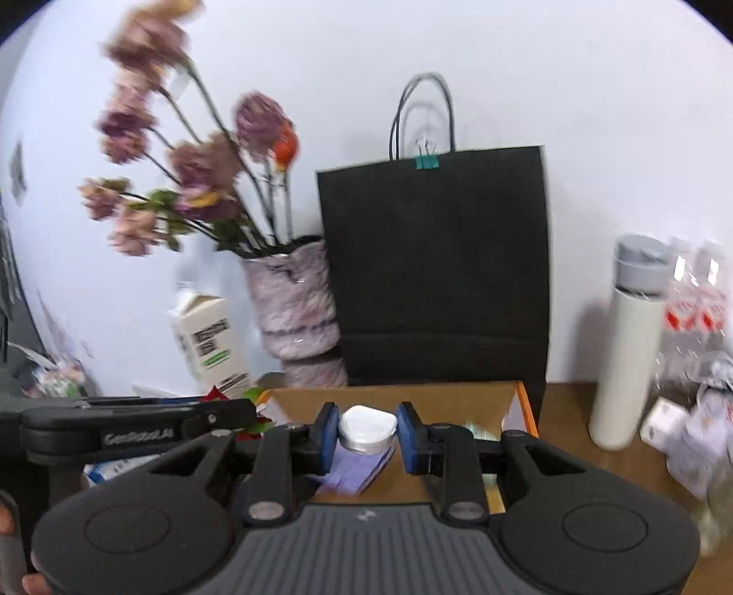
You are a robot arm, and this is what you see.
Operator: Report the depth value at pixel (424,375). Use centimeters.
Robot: It's 40.2 cm away.
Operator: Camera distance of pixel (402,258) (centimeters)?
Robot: Roughly 35.1 cm.
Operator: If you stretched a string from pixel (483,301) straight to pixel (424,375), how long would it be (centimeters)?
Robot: roughly 11.9 cm
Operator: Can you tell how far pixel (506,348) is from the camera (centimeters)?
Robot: Pixel (506,348) sits about 34.5 cm away.
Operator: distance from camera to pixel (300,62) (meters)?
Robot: It's 0.362 m away.
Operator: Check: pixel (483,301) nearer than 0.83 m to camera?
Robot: Yep.
